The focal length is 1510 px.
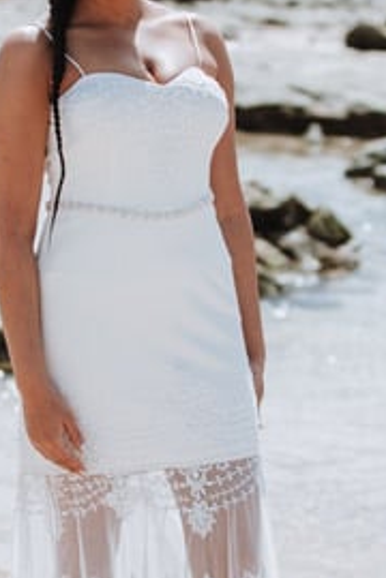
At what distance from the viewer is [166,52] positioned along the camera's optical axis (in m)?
2.92

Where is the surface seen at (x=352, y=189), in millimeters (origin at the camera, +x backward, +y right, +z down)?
(-10328, 1078, -674)

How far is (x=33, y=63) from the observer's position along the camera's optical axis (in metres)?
2.76

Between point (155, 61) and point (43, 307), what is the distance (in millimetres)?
518

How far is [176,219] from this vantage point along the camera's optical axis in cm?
284

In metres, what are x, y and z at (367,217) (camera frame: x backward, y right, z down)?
(-9.60, 1.10, -0.45)

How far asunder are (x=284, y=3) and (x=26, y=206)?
14968mm

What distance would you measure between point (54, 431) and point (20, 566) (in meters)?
0.31

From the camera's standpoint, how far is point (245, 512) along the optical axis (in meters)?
2.87

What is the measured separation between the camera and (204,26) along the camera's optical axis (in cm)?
307

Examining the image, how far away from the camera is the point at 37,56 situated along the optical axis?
2770mm

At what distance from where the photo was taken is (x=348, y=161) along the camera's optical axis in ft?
36.5

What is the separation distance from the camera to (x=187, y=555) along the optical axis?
2.87 m

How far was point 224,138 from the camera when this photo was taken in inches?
120

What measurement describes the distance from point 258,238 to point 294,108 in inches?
163

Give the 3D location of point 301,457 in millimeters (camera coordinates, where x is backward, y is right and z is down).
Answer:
(-5595, 398, 621)

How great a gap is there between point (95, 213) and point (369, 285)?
17.8ft
